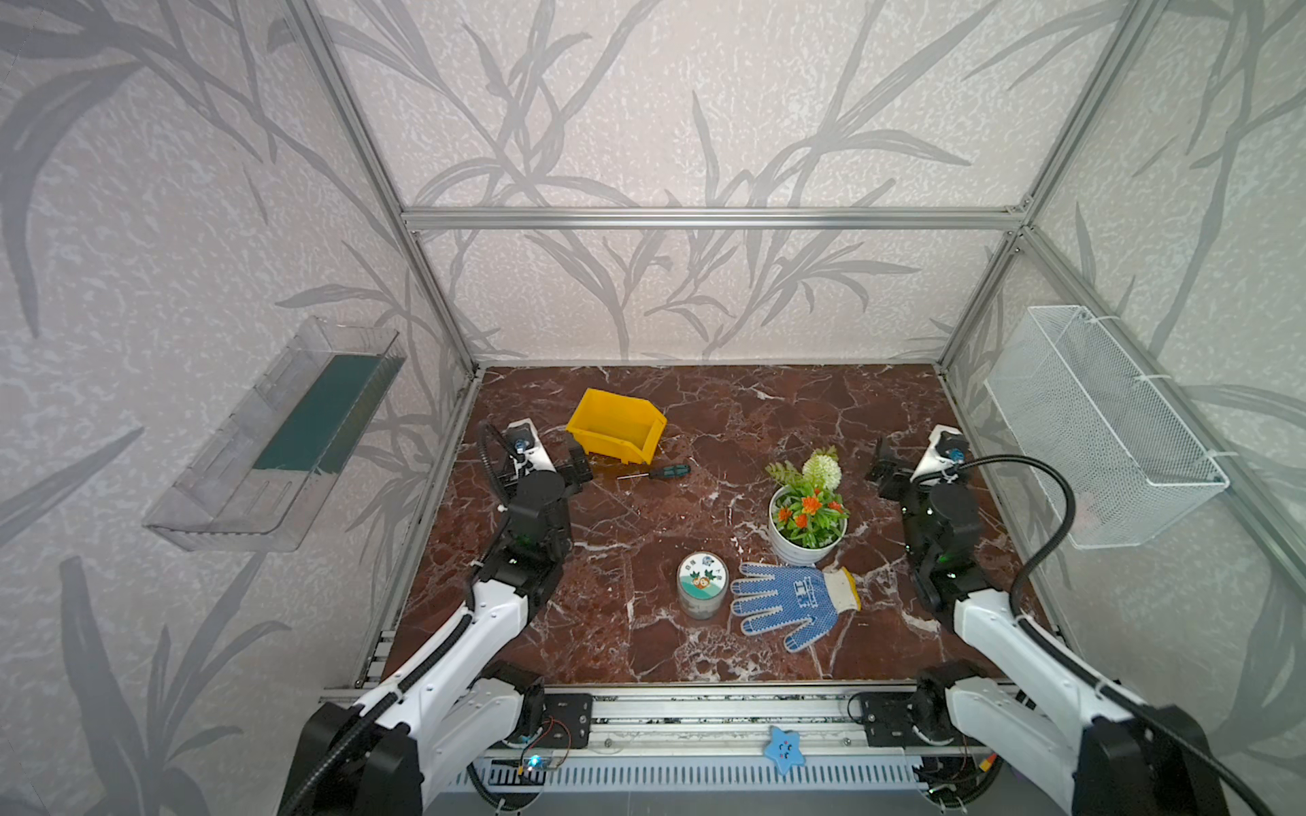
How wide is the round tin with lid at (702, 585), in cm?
8.4
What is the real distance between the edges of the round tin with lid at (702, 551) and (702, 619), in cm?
11.0
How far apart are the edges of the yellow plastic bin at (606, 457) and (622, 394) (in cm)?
14.1
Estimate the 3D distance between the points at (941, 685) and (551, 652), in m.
0.580
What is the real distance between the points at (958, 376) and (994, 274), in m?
0.286
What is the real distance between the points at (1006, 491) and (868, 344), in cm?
44.6
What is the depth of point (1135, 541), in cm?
72.7
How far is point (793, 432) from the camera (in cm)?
110.8
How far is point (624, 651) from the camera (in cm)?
82.0
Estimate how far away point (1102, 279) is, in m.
0.825
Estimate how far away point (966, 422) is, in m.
1.182
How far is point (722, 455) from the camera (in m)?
1.071
